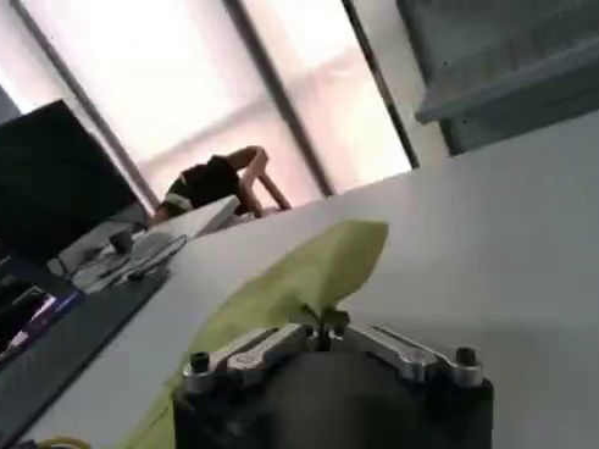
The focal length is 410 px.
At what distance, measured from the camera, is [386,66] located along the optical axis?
148.9 cm

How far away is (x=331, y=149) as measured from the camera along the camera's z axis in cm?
190.6

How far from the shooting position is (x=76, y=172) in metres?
1.083

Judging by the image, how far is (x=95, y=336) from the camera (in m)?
0.595

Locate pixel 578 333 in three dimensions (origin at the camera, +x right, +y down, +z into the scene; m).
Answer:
(0.157, 0.061, 0.220)

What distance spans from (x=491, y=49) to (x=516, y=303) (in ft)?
3.800

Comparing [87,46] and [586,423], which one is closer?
[586,423]

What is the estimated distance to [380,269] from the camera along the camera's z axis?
384mm

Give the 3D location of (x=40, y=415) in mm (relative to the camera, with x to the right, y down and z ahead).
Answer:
(-310, 229, 483)

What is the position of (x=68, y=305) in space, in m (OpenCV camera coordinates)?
(-0.450, 0.159, 0.793)

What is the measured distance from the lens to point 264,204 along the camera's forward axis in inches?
86.43

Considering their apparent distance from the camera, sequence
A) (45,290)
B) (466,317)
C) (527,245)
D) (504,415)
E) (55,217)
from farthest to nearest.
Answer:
(55,217)
(45,290)
(527,245)
(466,317)
(504,415)

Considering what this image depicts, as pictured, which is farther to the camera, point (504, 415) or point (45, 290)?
point (45, 290)

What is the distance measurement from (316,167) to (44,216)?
122.7 cm

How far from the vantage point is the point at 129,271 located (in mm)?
859

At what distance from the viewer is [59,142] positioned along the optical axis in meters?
1.067

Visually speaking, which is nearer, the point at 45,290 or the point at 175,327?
the point at 175,327

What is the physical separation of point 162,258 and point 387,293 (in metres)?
0.549

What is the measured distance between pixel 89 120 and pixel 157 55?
29.74 inches

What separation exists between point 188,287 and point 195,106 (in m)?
1.711

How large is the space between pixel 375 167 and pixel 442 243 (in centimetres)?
153.0

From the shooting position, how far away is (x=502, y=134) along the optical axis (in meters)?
1.311

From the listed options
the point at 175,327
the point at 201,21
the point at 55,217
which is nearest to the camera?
the point at 175,327
